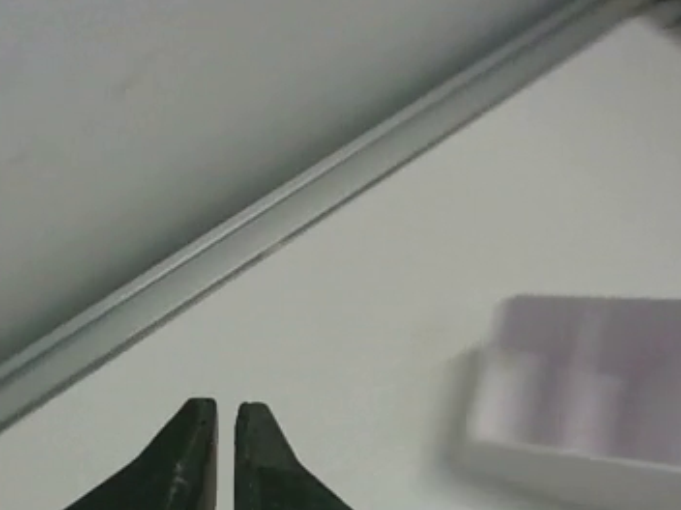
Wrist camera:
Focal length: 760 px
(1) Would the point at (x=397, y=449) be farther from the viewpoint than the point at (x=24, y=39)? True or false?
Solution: true
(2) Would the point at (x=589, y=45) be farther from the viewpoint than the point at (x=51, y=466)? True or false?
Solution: true
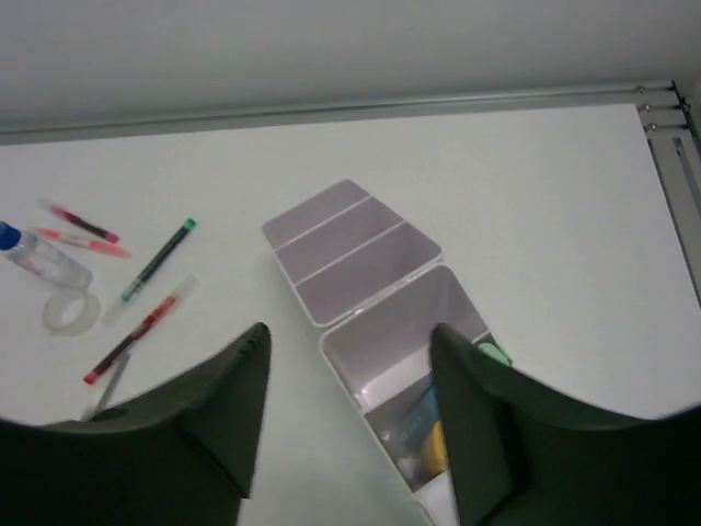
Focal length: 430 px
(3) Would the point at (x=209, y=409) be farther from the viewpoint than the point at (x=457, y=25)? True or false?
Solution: false
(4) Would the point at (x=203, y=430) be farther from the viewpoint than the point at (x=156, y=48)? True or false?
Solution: false
